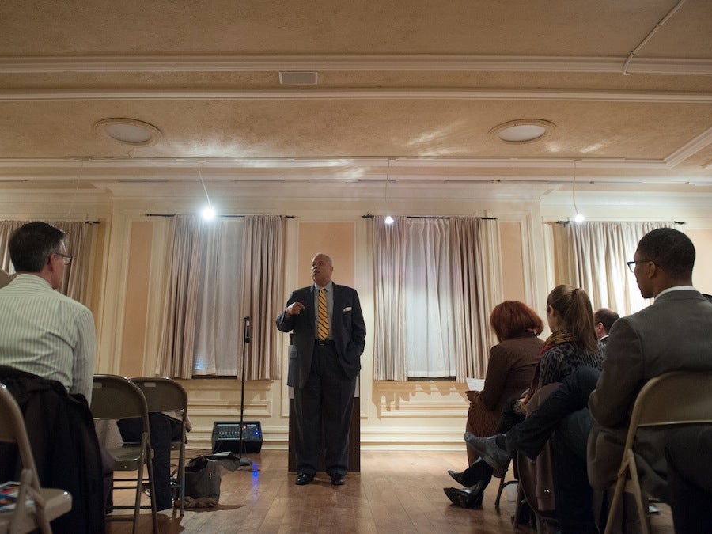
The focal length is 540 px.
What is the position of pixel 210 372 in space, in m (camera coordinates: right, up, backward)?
(-1.63, -1.17, -5.95)

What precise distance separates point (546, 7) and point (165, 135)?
3355mm

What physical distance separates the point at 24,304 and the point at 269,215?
4983mm

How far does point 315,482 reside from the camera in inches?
155

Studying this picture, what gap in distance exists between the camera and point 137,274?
6260mm

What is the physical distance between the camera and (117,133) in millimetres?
4860

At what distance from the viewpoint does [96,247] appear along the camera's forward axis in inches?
261

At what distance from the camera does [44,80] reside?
3.92 m

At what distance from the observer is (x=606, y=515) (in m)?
1.97

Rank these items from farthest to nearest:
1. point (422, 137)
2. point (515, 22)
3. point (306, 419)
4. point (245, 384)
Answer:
1. point (245, 384)
2. point (422, 137)
3. point (306, 419)
4. point (515, 22)

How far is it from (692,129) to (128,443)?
5.20m

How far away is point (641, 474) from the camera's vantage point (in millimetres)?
1663

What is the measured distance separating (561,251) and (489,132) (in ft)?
8.43

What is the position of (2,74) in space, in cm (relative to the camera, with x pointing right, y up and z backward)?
(-258, 141, -380)

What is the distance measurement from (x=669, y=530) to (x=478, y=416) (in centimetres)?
123

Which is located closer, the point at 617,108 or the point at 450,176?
the point at 617,108

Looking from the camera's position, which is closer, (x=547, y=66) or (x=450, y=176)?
(x=547, y=66)

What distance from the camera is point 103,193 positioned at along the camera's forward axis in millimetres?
6611

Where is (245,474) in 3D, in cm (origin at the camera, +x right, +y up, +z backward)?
(-88, -165, -426)

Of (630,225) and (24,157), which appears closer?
(24,157)

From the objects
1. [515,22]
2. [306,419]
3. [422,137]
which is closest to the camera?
[515,22]

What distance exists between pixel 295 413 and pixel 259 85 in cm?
255

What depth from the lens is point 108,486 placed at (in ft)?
8.49
